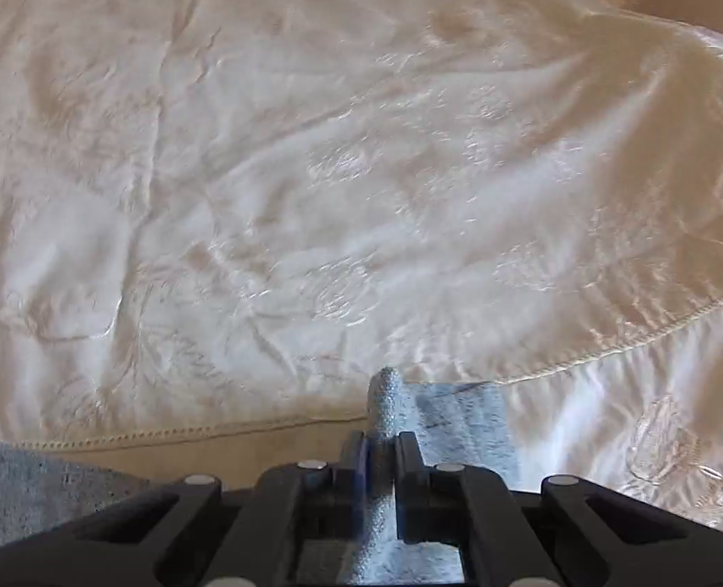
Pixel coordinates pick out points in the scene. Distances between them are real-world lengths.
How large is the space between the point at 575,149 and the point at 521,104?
0.251ft

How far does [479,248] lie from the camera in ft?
1.21

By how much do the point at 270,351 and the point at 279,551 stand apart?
9.24 inches

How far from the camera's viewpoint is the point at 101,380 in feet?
0.87

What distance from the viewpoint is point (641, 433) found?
0.29 metres

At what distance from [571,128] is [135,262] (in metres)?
0.42

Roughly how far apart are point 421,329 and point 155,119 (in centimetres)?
27.9

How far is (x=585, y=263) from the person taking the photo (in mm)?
375

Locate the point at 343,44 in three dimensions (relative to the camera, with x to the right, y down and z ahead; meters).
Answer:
(-0.020, -0.261, 0.500)

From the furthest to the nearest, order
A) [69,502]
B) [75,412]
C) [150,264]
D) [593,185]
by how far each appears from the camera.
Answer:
[593,185]
[150,264]
[75,412]
[69,502]

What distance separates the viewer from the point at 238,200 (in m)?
0.36

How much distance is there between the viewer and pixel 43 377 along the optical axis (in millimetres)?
259

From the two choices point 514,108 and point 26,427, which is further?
point 514,108

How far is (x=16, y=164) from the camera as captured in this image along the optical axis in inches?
13.53

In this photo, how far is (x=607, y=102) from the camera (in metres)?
0.49

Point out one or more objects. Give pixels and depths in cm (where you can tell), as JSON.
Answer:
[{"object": "stitched hem", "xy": [721, 300], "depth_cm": 32.4}, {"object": "pants", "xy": [446, 422]}, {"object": "cream embroidered bedspread", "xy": [304, 140], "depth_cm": 40.4}]

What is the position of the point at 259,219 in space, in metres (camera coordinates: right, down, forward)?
(-0.070, -0.051, 0.352)

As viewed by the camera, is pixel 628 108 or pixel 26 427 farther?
pixel 628 108
